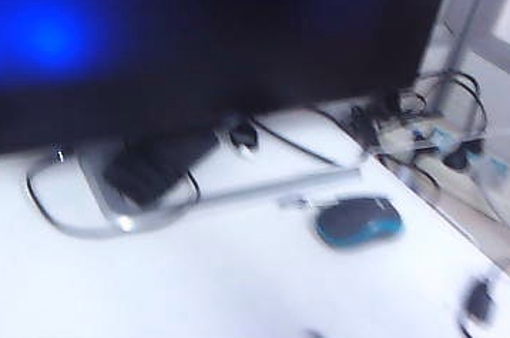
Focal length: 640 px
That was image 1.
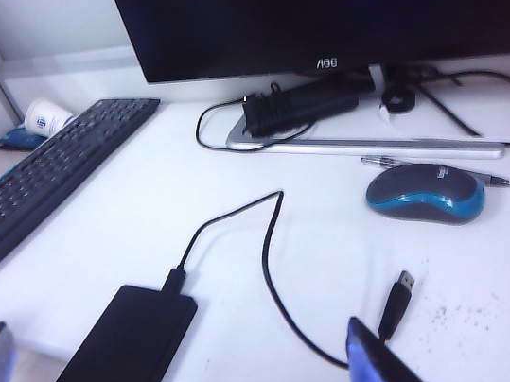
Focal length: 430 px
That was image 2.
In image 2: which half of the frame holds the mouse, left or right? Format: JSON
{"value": "right"}
